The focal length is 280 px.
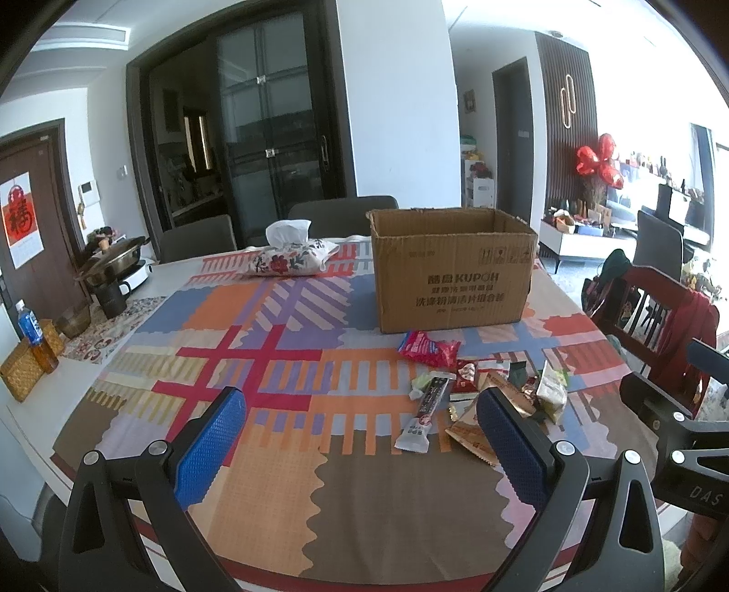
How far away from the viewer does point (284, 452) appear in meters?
0.258

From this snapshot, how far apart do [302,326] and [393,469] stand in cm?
27.9

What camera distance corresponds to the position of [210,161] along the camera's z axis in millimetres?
3049

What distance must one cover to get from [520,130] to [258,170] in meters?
2.776

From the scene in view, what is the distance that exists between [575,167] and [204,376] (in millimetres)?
3010

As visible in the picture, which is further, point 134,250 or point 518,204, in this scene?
point 518,204

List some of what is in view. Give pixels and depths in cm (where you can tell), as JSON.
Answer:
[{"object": "pot", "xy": [113, 262]}, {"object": "patterned tablecloth", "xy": [283, 346], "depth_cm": 41.1}, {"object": "long dark-and-white stick pack", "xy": [420, 417], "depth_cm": 26.6}, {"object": "floral tissue pouch", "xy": [291, 254], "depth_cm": 59.8}, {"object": "open cardboard box", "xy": [452, 273], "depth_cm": 35.1}, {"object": "red bag", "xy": [429, 348], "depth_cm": 34.1}]

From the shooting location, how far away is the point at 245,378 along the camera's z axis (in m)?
0.356

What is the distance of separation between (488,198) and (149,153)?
3.767 meters

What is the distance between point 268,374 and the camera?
0.361 metres

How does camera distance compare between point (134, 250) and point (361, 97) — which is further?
point (361, 97)

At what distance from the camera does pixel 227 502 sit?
0.671 ft

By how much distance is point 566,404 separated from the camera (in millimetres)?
256

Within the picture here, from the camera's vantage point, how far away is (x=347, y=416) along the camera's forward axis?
0.294m

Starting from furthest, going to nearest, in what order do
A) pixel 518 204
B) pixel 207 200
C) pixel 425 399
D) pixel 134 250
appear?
pixel 518 204
pixel 207 200
pixel 134 250
pixel 425 399

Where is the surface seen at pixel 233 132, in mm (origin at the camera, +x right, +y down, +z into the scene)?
(-787, -1096, 1353)

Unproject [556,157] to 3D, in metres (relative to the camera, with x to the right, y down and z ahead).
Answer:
(1.767, -1.375, 1.800)

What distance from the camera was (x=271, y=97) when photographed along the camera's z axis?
1.242 meters
